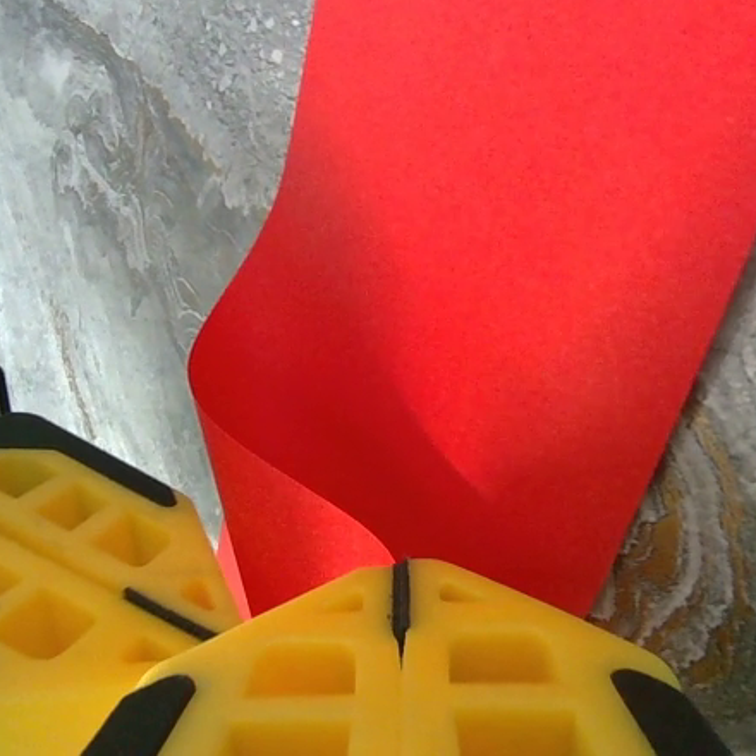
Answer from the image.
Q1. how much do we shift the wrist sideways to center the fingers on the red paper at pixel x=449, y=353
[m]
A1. right 0.008 metres

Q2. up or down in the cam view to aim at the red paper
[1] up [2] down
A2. 1

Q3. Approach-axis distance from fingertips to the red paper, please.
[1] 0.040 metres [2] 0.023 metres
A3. 2

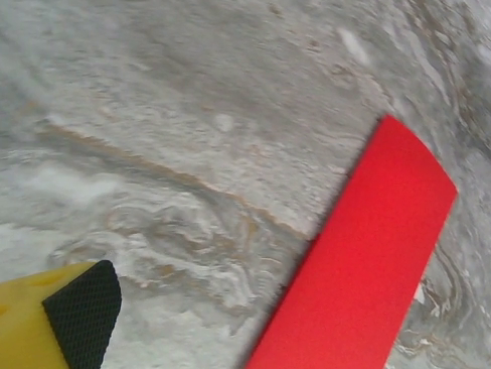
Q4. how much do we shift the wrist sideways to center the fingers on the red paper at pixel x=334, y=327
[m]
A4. right 0.017 metres

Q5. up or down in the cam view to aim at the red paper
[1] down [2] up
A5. 1

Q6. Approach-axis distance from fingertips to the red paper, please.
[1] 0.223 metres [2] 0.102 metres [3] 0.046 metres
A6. 2

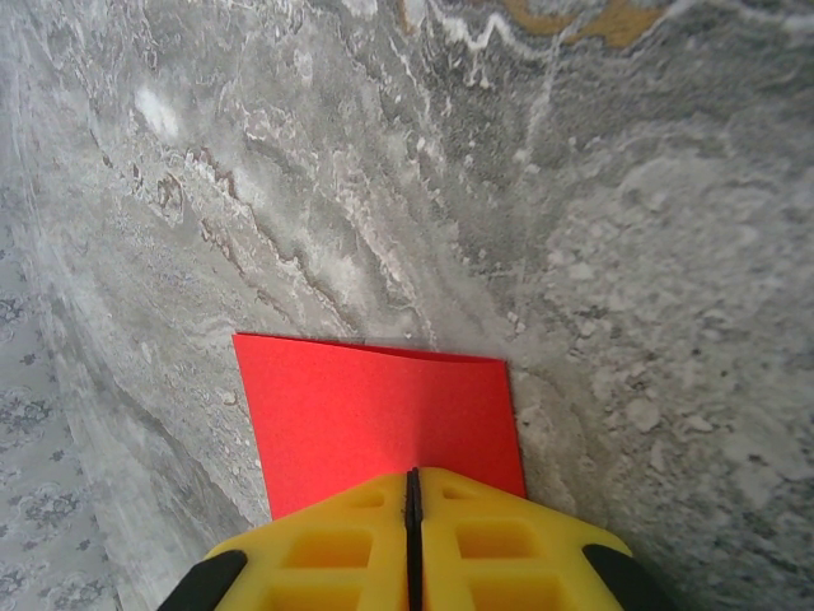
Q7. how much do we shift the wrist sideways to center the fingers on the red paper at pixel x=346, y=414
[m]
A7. left 0.014 metres

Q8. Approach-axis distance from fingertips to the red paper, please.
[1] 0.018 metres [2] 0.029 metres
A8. 1

